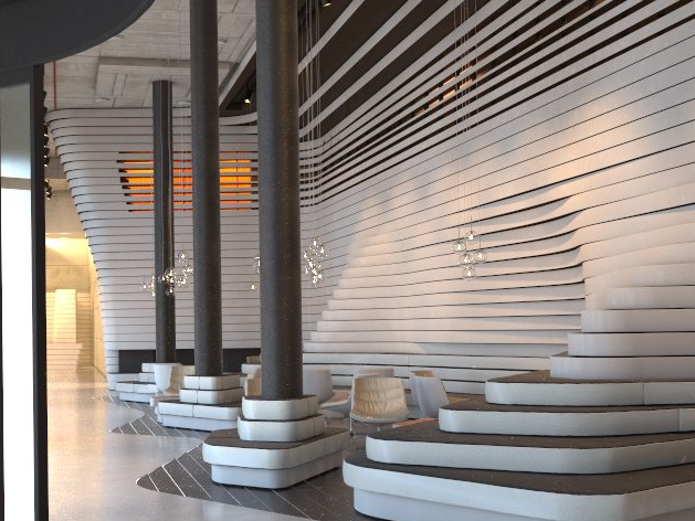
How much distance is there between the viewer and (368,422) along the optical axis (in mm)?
10363

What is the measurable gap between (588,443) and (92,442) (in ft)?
22.1

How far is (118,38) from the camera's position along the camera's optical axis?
51.9 ft

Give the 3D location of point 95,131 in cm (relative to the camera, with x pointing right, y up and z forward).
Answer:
(-545, 279, 2085)

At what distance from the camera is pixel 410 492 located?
21.0ft

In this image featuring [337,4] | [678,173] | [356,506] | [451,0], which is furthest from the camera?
[337,4]

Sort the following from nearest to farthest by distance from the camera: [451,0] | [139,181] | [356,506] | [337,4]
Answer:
[356,506] → [451,0] → [337,4] → [139,181]

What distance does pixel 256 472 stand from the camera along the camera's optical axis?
26.2ft

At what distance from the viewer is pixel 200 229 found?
12862 millimetres

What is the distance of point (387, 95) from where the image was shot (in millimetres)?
16728

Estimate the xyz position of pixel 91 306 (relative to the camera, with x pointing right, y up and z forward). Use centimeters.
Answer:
(-1026, -183, 3830)

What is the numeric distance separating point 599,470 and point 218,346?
289 inches

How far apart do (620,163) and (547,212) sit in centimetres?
162

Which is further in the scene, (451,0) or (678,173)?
(451,0)

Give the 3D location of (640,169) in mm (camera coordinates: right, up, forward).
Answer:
(2726, 844, 9470)

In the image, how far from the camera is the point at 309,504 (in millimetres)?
7268

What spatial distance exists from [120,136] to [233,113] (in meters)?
2.52

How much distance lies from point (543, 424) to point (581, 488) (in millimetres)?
1075

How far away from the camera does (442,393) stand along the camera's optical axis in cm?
1095

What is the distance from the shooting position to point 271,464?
783 cm

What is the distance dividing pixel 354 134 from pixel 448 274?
542 cm

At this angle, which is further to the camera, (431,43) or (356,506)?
(431,43)
